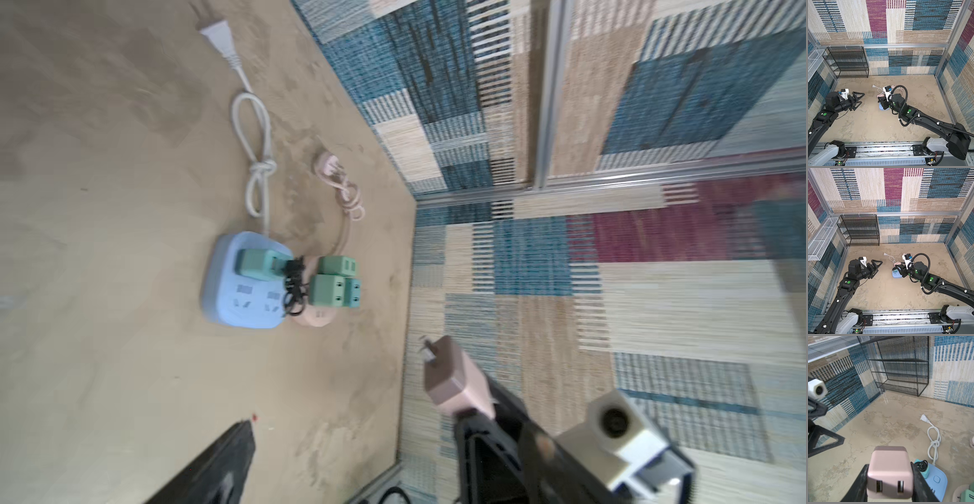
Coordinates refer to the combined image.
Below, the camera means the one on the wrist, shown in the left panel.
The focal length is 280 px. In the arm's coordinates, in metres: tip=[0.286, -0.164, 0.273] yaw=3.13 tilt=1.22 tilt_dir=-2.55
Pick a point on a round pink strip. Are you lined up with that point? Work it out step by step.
Round pink strip: pixel (318, 316)
Going straight down, the gripper lands at: (45, 338)
Error right in the picture ~ 0.262 m
Error up in the picture ~ -0.018 m, after correcting for the viewing angle (in raw pixels, the point is above the landing spot)
Picture right, in the arm's axes = (cos(yaw), sin(yaw)) = (cos(3.13), sin(3.13)) = (-1.000, 0.012)
Picture up, in the arm's axes = (-sin(yaw), cos(yaw)) = (-0.012, -1.000)
Move = error right * picture right + error up * picture up = 0.262 * (-1.000, 0.012) + (-0.018) * (-0.012, -1.000) = (-0.262, 0.021) m
New position = tip + move = (0.286, -0.164) + (-0.262, 0.021) = (0.024, -0.143) m
Distance to move = sqrt((-0.262)**2 + 0.021**2) = 0.263 m
Lined up (within 0.02 m)? 0.263 >= 0.02, so no
